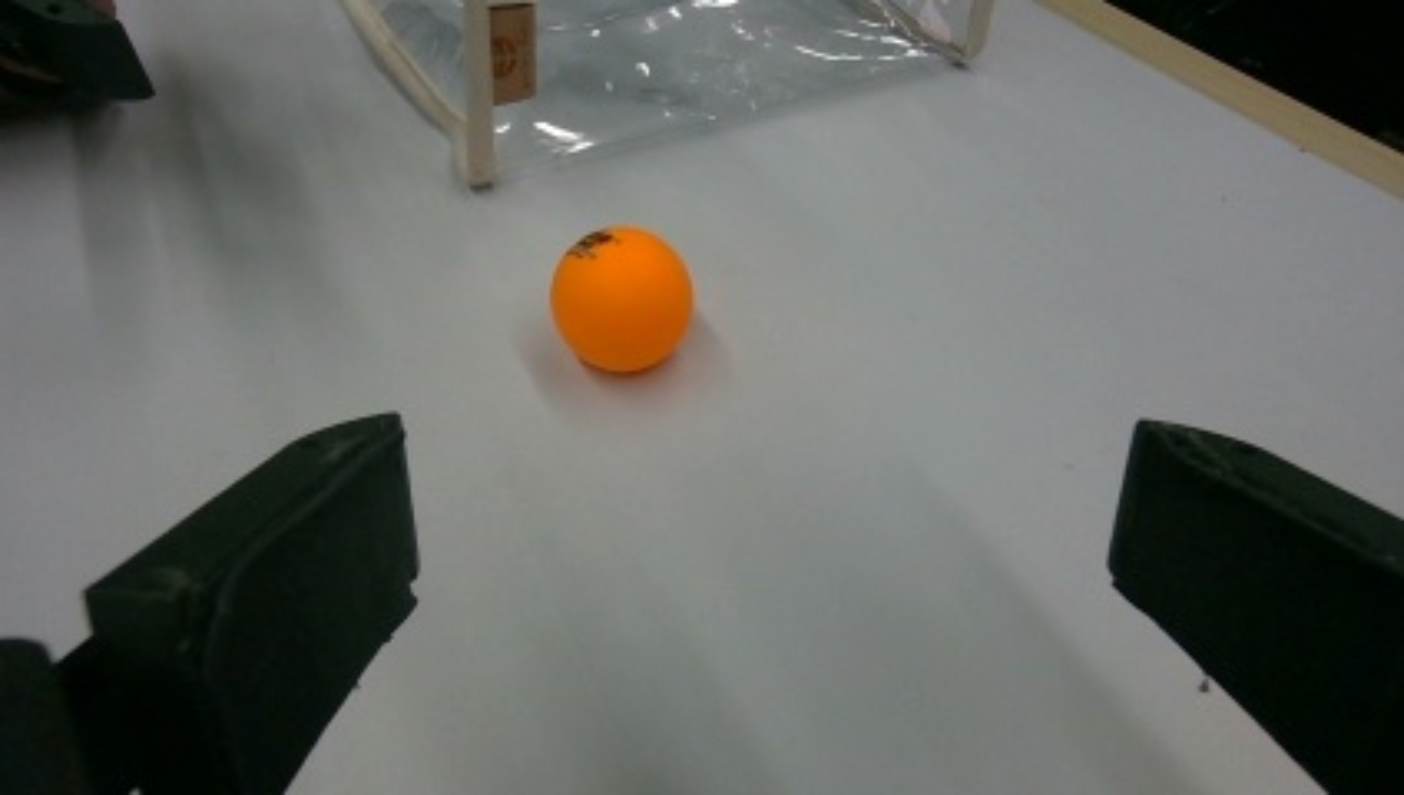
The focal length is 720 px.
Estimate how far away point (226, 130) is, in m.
0.27
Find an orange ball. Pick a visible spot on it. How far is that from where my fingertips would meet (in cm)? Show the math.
Where the fingertips would meet: pixel (758, 438), depth: about 11.2 cm
Orange ball: pixel (620, 286), depth: about 18.5 cm
Ahead = object depth - fingertip depth = 18.5 - 11.2 = 7.3 cm
Right of the fingertips: about -2.9 cm
Down from the fingertips: about -3.5 cm
Total distance = sqrt(ahead^2 + right^2 + down^2) = sqrt(7.3^2 + (-2.9)^2 + (-3.5)^2) = 8.6 cm
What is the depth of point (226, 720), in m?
0.06
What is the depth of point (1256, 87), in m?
0.41
